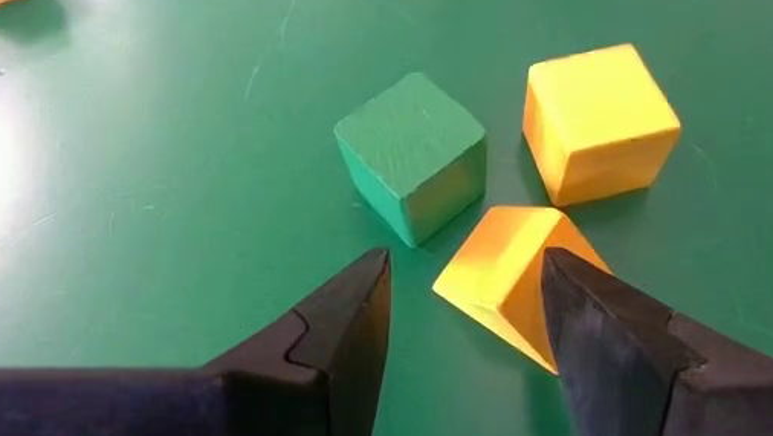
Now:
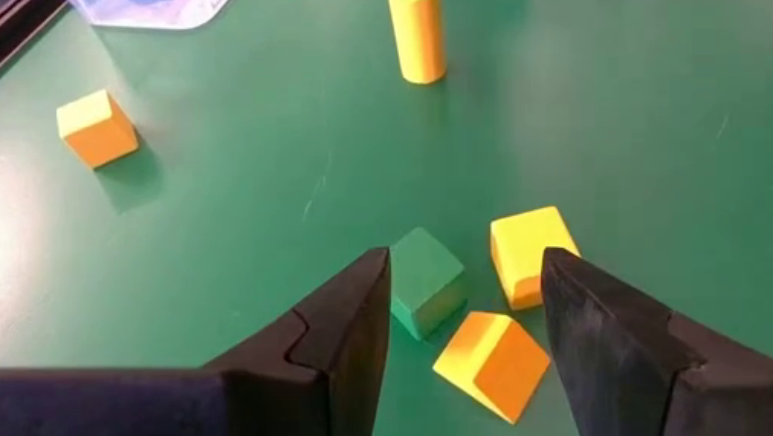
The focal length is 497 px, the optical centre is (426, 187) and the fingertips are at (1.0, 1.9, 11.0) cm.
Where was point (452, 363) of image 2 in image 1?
[464, 280]
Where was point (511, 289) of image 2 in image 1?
[557, 171]
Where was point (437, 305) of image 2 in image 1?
[441, 193]
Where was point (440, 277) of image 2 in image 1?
[447, 144]
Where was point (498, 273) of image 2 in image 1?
[537, 145]
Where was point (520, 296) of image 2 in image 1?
[571, 181]
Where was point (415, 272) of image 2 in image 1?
[407, 136]
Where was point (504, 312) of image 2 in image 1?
[545, 206]
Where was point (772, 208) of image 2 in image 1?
out of view
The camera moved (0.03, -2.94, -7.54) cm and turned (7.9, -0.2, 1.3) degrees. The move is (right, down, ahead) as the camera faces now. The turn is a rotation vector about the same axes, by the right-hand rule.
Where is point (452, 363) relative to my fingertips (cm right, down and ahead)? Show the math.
In image 1: (464, 280)
Lens distortion: small
Without the rotation = (464, 280) rotated by (-7.9, 0.2, -1.3) degrees = (470, 352)
Disparity in x = 470 - 452 = 18 px
Pixels from centre = 470 - 426 = 44 px
Depth = (focal length * move right - pixels from centre * move ahead) / disparity = (497 * 0.03 - 44 * (-7.54)) / 18 = (14.91 - (-331.76)) / 18 = 346.67 / 18 = 19.3 cm
Right of the camera = (x - centre x) * depth / focal length = (452 - 426) * 19.3 / 497 = 1.0 cm
Down from the camera = (y - centre y) * depth / focal length = (363 - 187) * 19.3 / 497 = 6.8 cm
Offset = (right, down, depth) - fingertips = (1.0, 6.8, 19.3) - (1.0, 1.9, 11.0) = (0.0, 4.9, 8.3) cm
If I closed now, would that point be between the fingertips? no
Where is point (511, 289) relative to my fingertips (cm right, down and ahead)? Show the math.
In image 1: (557, 171)
Lens distortion: small
Without the rotation = (557, 171) rotated by (-7.9, 0.2, -1.3) degrees = (560, 237)
Disparity in y = 237 - 289 = -52 px
Pixels from centre = 237 - 187 = 50 px
Depth = (focal length * move down - pixels from centre * move ahead) / disparity = (497 * (-2.94) - 50 * (-7.54)) / (-52) = (-1461.18 - (-377)) / (-52) = -1084.18 / (-52) = 20.8 cm
Right of the camera = (x - centre x) * depth / focal length = (511 - 426) * 20.8 / 497 = 3.6 cm
Down from the camera = (y - centre y) * depth / focal length = (289 - 187) * 20.8 / 497 = 4.3 cm
Offset = (right, down, depth) - fingertips = (3.6, 4.3, 20.8) - (1.0, 1.9, 11.0) = (2.6, 2.4, 9.8) cm
If I closed now, would that point be between the fingertips? no
